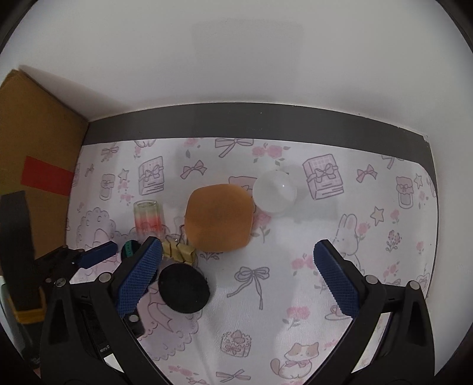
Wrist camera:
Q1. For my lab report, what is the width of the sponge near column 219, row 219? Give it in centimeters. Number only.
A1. 6.3

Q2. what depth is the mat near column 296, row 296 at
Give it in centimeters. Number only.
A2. 14.4

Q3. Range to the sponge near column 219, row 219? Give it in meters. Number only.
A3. 0.156

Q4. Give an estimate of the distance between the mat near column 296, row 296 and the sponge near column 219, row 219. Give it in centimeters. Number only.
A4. 10.4

